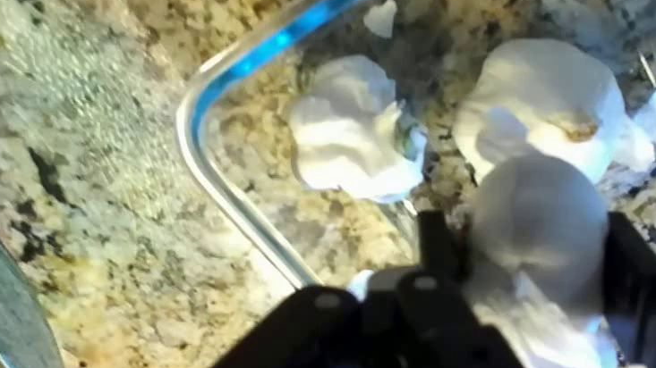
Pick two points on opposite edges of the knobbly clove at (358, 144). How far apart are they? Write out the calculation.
Actual size ≈ 4.9 cm
Opposite edges: (346, 57), (367, 199)
Apparent size = sqrt((367 - 346)^2 + (199 - 57)^2) = 144 px
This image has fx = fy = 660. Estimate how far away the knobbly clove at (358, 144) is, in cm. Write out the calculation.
Distance from the camera = focal length * actual size / apparent size = 660 * 4.9 / 144 = 22.5 cm
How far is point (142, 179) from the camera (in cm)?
28.1
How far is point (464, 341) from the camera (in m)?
0.101
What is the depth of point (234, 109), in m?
0.263
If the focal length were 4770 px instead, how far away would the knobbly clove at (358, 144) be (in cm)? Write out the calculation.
Distance from the camera = focal length * actual size / apparent size = 4770 * 4.9 / 144 = 162.3 cm
